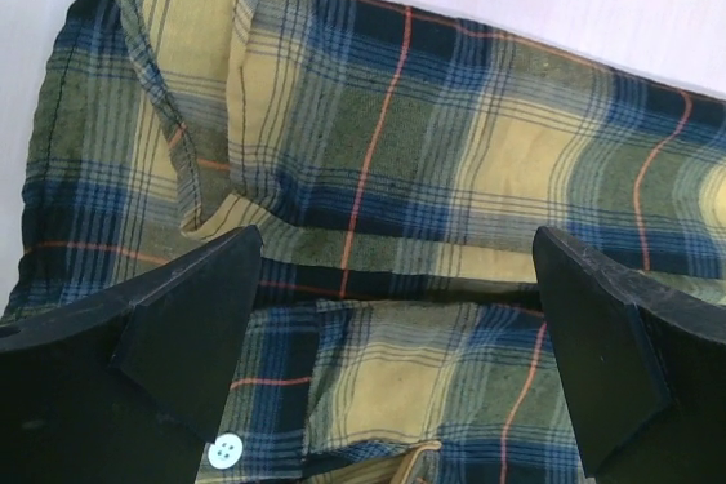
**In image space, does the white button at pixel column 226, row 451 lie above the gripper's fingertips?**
no

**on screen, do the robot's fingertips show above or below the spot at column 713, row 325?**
above

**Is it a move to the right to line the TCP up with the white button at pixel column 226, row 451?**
no

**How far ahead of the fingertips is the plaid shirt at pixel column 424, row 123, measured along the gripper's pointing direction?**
6.8 cm

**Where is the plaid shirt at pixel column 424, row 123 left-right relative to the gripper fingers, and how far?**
1.0 cm right

